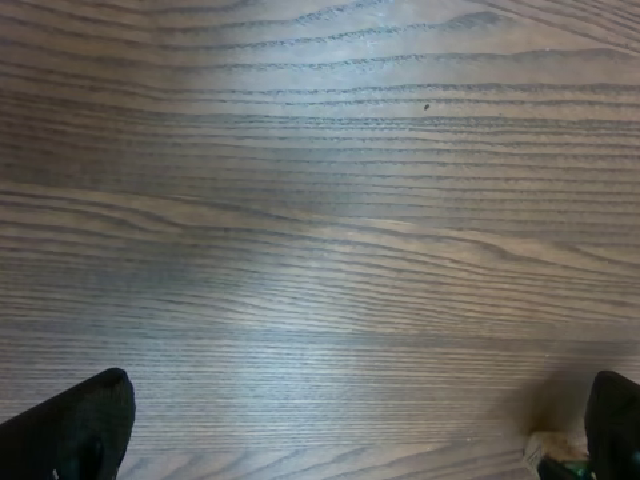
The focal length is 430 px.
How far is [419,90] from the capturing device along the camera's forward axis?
0.225m

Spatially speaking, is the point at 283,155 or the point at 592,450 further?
the point at 283,155

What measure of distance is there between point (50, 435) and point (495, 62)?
244 millimetres

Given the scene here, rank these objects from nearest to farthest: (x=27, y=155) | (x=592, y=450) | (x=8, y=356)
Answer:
(x=592, y=450)
(x=27, y=155)
(x=8, y=356)

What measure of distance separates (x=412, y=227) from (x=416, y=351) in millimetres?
87

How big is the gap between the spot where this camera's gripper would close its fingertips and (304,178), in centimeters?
15.1

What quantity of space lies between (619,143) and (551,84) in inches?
2.64

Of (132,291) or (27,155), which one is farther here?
(132,291)

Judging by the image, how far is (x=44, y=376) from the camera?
0.239 meters

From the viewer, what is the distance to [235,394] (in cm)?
26.5

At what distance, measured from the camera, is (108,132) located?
20.6cm

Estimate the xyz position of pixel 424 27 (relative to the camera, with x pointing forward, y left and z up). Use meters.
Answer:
(0.215, -0.053, 0.108)

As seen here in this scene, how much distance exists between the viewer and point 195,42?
200 millimetres

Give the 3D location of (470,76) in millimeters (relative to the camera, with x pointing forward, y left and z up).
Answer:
(228, -81, 88)

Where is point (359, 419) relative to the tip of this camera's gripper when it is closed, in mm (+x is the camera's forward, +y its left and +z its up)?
(196, -20, -87)

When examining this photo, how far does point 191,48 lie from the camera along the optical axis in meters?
0.200

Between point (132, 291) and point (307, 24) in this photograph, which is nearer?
point (307, 24)

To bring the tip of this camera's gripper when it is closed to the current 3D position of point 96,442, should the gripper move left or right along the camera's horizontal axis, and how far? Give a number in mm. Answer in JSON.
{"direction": "left", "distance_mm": 48}

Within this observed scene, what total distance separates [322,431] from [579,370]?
0.665 ft

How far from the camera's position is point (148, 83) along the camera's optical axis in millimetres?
202

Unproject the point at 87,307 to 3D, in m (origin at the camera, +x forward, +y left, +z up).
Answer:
(0.231, 0.119, -0.035)

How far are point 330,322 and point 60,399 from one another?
19.0 cm

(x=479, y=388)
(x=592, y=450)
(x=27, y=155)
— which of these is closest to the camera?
(x=592, y=450)

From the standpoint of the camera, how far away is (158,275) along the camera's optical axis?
23.2 cm

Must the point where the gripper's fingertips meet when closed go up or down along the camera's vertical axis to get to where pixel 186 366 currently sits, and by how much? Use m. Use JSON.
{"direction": "down", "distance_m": 0.038}

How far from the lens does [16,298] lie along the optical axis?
0.223m

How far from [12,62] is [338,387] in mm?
237
